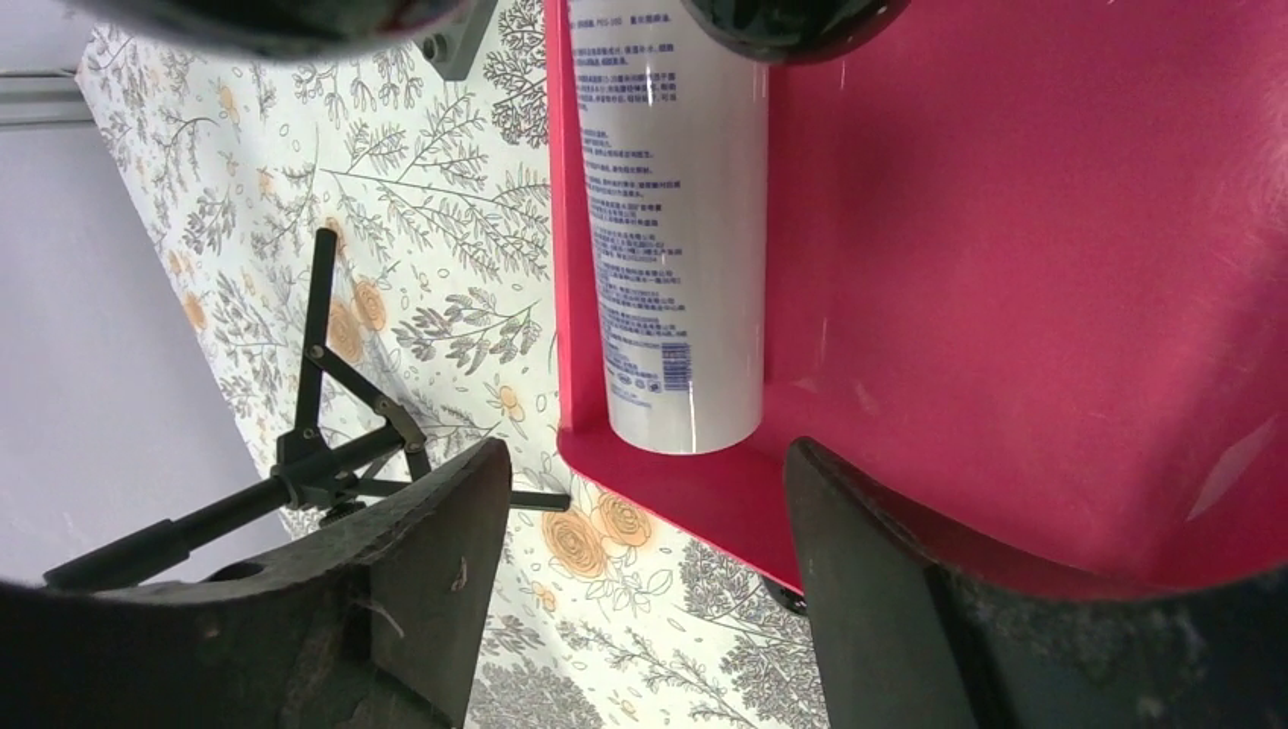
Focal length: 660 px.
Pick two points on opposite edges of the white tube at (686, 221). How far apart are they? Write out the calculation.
Real size ≈ 4.0 cm
Endpoints: (593, 231), (764, 214)
Size in pixels = √((764 - 593)² + (231 - 214)²) = 172 px
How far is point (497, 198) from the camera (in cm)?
25.2
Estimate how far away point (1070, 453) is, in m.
0.152
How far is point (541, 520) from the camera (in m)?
0.310
